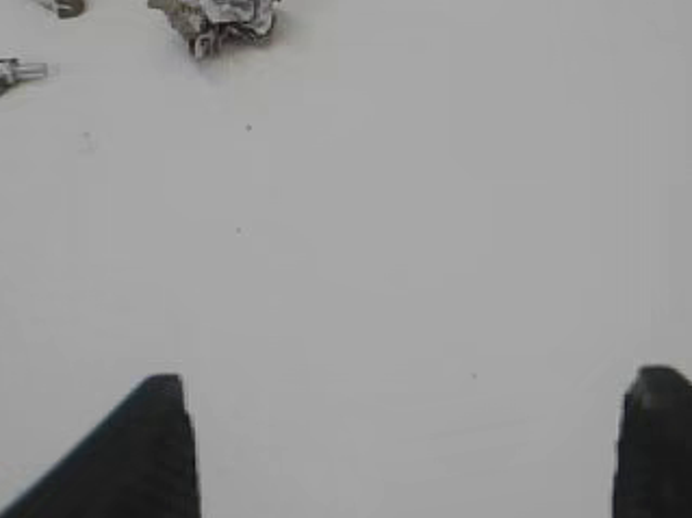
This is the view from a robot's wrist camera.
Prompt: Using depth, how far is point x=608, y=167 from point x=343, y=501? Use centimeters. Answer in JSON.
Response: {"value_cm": 17.1}

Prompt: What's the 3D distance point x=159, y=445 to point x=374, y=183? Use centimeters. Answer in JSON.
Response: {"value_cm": 32.3}

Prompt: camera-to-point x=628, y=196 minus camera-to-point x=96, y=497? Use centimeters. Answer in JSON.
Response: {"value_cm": 32.1}

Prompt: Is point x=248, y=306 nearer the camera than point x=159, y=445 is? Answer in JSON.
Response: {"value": false}

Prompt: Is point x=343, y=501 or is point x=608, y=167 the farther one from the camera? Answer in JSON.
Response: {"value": "point x=608, y=167"}

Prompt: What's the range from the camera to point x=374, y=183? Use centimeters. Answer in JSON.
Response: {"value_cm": 42.2}

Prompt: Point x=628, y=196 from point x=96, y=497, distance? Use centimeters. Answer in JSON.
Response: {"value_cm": 35.0}

